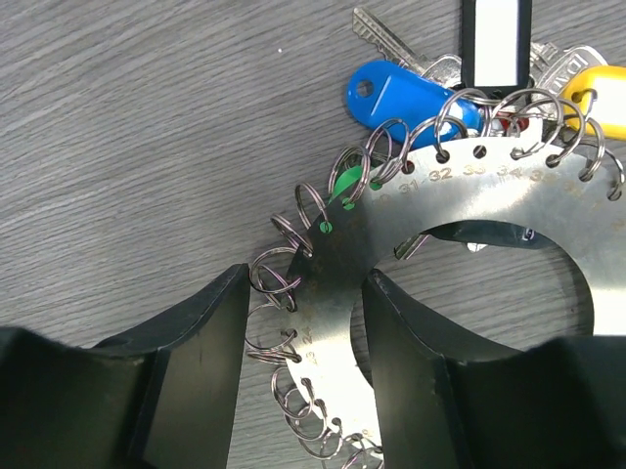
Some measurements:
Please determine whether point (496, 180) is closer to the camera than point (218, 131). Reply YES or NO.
YES

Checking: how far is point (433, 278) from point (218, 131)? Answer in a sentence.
My estimate is 10.2cm.

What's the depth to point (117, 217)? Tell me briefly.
16.2cm or so.

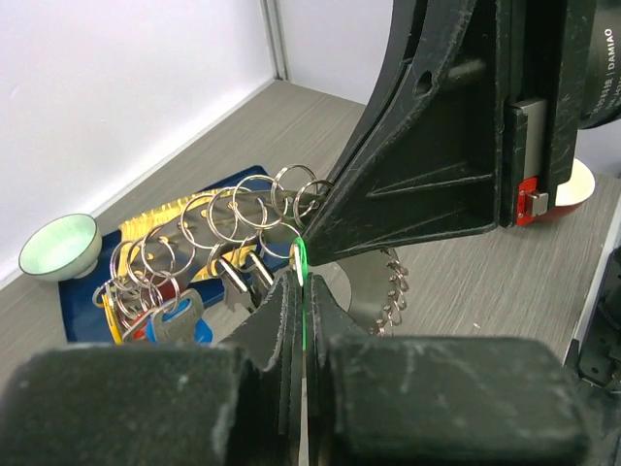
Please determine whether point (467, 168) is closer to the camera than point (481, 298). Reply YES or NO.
YES

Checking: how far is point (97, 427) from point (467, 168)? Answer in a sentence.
My estimate is 14.9cm.

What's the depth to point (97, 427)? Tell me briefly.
3.0cm or so.

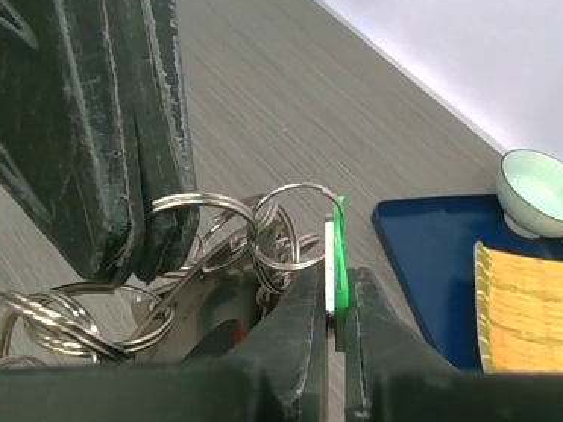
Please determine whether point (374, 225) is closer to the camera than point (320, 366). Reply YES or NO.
NO

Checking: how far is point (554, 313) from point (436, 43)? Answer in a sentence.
My estimate is 40.4cm.

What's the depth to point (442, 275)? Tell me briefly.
55.3cm or so.

